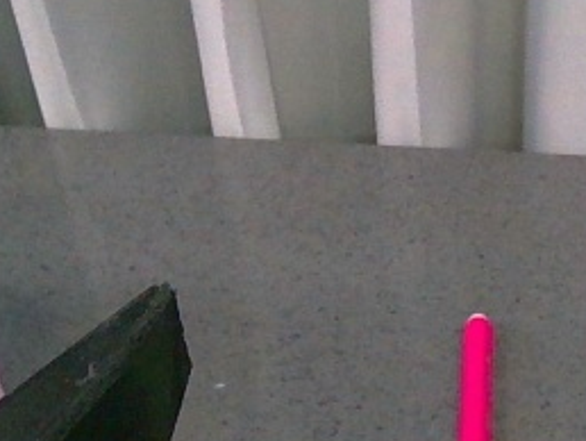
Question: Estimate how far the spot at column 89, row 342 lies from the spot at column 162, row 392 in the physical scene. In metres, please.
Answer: 0.011 metres

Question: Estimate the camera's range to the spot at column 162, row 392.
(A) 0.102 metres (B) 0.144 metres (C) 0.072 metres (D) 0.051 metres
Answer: A

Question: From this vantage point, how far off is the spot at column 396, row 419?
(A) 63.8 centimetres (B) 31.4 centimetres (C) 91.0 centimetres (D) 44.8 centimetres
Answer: D

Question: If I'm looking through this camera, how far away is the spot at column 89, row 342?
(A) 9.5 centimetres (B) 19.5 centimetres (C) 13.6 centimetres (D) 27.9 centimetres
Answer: A

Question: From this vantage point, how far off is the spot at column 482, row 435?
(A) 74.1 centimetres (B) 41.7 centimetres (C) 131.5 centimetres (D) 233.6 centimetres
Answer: B

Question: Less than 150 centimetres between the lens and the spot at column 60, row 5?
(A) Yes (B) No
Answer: A

